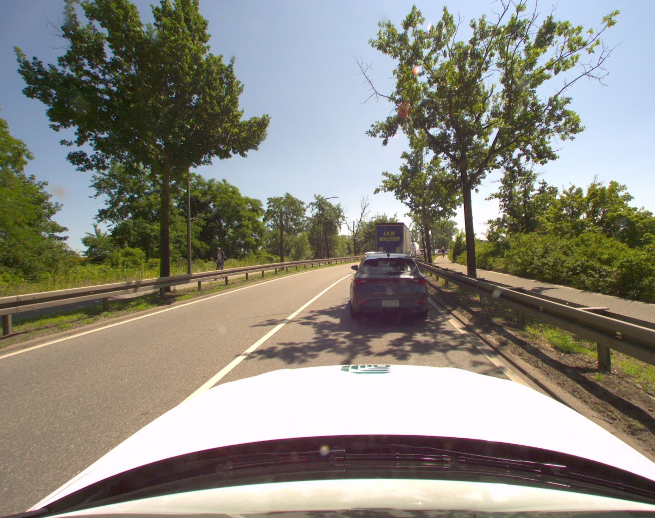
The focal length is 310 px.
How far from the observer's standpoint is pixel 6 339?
19.8 feet

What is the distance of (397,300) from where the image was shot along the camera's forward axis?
19.3 feet

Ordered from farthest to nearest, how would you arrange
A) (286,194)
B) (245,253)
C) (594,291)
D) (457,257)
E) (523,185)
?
1. (286,194)
2. (245,253)
3. (457,257)
4. (523,185)
5. (594,291)

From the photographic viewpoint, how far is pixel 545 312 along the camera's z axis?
3.83 m

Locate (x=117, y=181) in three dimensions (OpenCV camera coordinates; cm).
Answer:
(-1754, -650, 2796)

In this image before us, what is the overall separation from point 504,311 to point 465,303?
102 cm

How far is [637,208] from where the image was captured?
11.4 metres

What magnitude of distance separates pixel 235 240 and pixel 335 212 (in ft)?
43.0

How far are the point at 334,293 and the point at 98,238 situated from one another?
1482 inches

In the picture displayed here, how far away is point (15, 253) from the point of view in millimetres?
18086

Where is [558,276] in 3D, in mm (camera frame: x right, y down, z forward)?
(7919, 610, 9689)

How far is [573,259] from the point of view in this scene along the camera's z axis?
29.5ft

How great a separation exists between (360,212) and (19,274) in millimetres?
36512

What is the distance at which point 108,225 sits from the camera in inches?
1151

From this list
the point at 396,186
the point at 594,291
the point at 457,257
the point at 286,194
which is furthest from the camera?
the point at 286,194

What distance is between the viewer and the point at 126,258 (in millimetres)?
22864

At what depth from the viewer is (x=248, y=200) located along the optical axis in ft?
137

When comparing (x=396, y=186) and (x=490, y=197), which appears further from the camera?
(x=396, y=186)

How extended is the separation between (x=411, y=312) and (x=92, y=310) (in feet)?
26.6

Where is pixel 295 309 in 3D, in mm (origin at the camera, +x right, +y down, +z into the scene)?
(-773, 1276, 8065)

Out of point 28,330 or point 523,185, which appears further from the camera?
point 523,185

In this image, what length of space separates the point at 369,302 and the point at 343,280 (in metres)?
9.82

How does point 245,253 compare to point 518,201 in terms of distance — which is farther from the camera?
point 245,253
